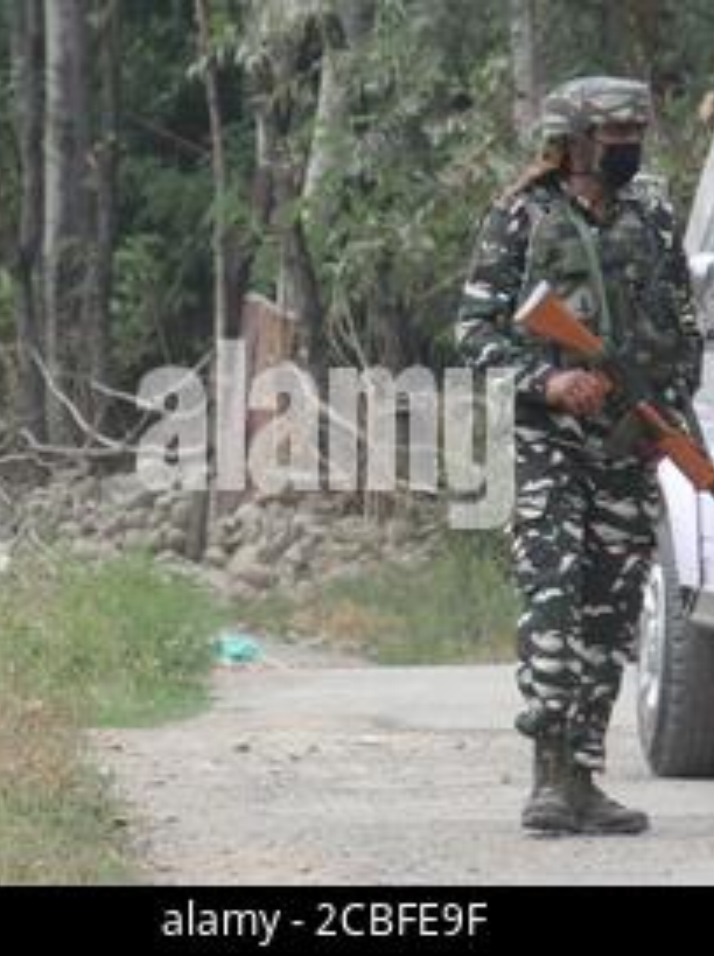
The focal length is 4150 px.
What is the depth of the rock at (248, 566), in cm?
2750.8
